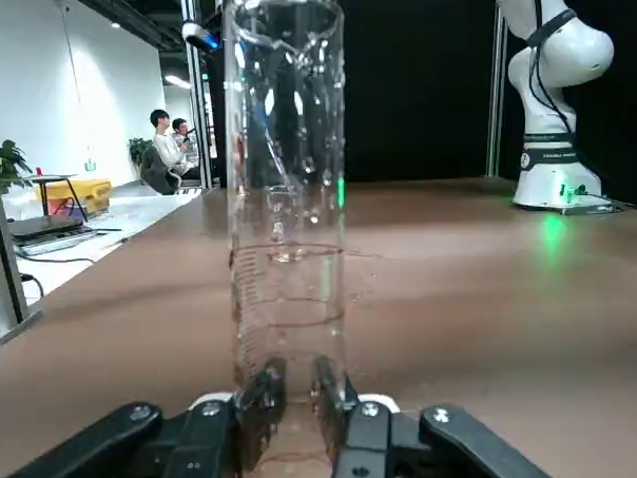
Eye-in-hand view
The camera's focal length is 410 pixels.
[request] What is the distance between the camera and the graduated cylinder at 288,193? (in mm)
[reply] Maybe 101 mm.
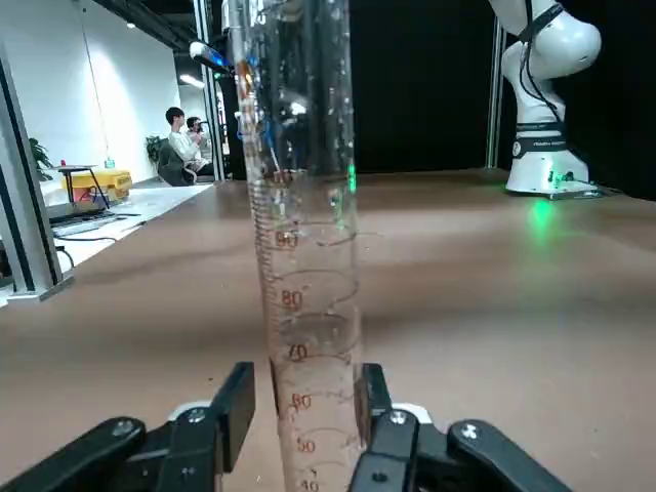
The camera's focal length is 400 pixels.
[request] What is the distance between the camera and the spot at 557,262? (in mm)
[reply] Maybe 549 mm.
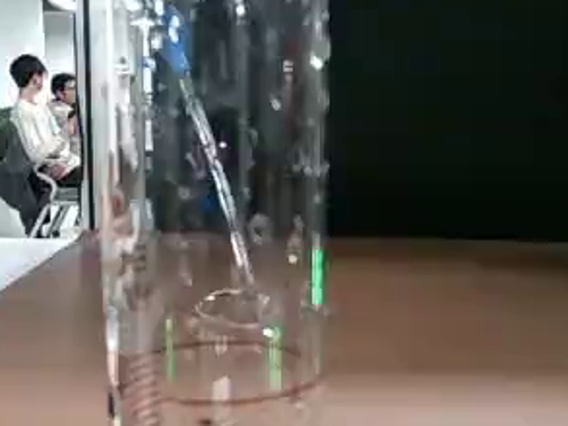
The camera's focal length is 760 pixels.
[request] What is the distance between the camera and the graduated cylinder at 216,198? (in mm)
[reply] Maybe 108 mm.
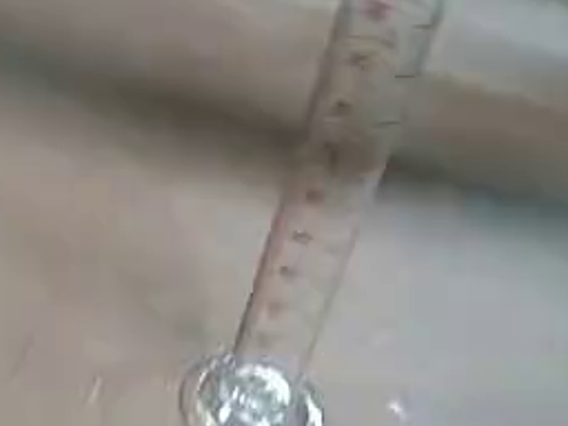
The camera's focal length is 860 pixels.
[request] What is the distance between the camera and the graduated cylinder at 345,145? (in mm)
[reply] Maybe 280 mm.
